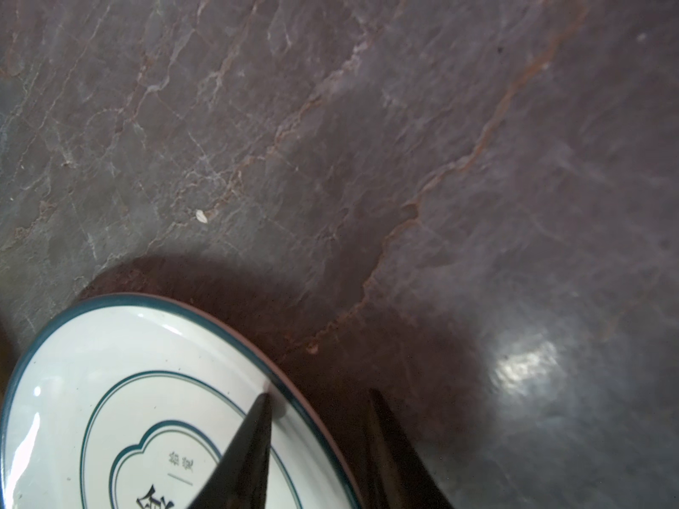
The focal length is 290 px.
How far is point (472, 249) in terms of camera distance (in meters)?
0.089

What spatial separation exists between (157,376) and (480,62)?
0.492 feet

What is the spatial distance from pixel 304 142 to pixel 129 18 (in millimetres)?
96

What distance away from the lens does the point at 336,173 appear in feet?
0.316

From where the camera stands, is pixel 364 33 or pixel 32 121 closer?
pixel 364 33

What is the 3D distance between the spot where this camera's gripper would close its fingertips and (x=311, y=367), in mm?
13

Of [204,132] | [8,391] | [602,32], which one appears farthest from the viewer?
[8,391]

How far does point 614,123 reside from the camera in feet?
0.260

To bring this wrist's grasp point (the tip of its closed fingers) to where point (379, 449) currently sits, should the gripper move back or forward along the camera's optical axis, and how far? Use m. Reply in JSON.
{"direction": "back", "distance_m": 0.020}

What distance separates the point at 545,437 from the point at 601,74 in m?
0.093

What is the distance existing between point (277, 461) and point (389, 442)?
0.050m

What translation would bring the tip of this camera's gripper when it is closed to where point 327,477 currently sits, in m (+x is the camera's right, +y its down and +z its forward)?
(0.005, 0.020, 0.001)

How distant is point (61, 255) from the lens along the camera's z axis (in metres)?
0.129

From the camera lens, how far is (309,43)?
0.095 m

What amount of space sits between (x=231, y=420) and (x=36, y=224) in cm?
13.9

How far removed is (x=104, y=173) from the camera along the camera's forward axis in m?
0.120

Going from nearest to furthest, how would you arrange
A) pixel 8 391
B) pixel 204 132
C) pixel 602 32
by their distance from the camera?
pixel 602 32 < pixel 204 132 < pixel 8 391

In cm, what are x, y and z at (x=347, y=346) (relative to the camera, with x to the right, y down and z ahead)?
(0.2, 2.9, 10.0)

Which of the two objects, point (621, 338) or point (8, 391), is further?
point (8, 391)

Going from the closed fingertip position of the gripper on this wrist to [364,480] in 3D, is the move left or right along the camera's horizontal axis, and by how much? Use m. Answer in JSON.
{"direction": "right", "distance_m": 0.018}

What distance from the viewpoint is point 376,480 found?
0.065m

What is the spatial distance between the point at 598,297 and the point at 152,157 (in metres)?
0.158

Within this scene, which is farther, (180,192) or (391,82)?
(180,192)

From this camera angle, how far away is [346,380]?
0.101 m

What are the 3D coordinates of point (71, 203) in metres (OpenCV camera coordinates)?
(-0.128, -0.023, 0.126)

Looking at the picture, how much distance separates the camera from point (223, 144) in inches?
4.14

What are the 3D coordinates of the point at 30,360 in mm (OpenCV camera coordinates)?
(-148, 47, 125)
